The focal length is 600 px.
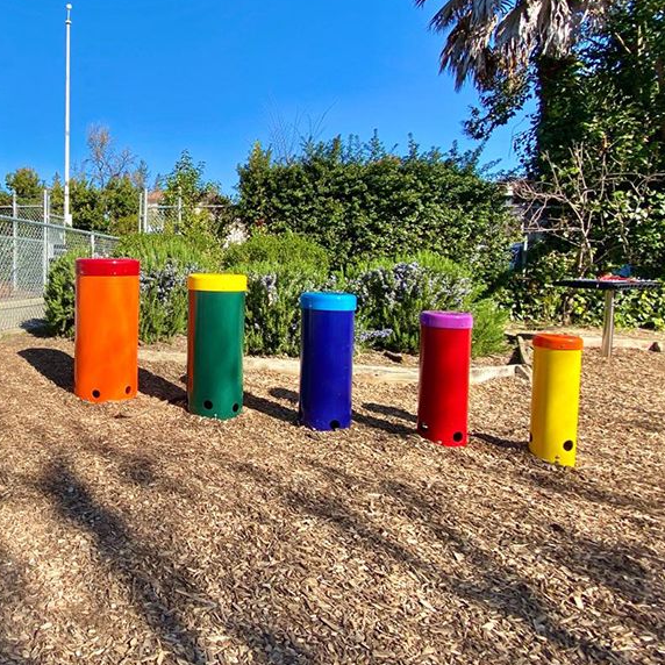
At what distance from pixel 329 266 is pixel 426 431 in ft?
23.9

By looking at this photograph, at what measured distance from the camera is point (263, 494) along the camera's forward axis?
3.07 meters

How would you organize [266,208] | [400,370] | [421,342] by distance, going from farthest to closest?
[266,208] → [400,370] → [421,342]

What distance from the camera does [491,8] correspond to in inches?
431

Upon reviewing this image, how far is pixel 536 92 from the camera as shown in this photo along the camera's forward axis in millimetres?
11539

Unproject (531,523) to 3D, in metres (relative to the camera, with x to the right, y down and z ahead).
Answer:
(0.94, 0.91, 2.84)

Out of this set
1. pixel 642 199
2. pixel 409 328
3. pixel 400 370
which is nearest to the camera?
pixel 400 370

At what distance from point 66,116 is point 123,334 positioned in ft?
71.1

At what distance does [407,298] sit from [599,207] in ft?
15.5

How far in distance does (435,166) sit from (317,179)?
7.30 feet

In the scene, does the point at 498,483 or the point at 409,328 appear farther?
the point at 409,328

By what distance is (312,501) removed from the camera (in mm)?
3008

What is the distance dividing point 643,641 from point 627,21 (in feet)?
34.6

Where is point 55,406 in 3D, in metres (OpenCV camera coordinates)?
(-2.12, 0.56, 4.60)

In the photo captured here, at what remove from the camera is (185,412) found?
4.58m

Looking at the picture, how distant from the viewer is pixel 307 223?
11.5 meters

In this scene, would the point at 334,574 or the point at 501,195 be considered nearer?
the point at 334,574

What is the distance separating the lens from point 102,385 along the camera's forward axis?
4.76 metres

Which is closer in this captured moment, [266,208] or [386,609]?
[386,609]

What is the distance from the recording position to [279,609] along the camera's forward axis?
6.89 feet

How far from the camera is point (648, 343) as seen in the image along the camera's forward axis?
8.01 m

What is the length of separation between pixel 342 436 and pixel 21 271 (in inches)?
289

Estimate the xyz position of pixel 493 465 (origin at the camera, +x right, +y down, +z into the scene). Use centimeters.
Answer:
(97, 81, 363)
